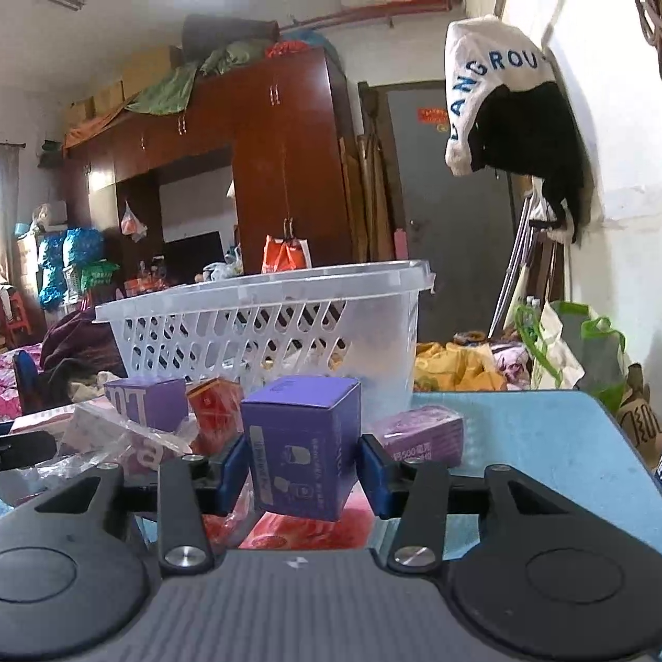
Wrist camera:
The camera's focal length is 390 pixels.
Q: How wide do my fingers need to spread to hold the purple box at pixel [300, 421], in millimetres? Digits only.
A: 34
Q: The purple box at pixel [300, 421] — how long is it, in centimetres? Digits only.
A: 5.0
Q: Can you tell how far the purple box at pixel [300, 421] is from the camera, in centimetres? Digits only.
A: 11.8
